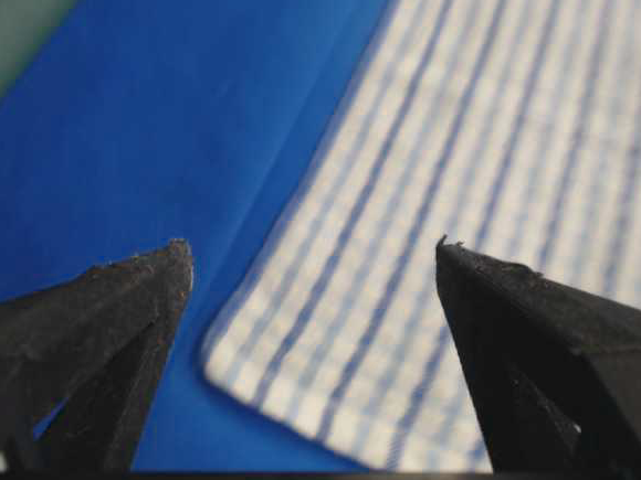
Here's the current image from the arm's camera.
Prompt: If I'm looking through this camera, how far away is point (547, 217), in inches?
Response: Roughly 11.7 inches

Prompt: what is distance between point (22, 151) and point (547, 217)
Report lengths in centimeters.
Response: Roughly 23.9 centimeters

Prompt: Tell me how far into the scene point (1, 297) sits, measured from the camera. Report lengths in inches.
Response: Roughly 11.2 inches

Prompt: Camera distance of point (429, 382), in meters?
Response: Roughly 0.265 meters

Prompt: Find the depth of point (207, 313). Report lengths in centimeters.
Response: Roughly 28.2 centimeters

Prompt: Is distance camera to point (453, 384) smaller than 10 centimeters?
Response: No

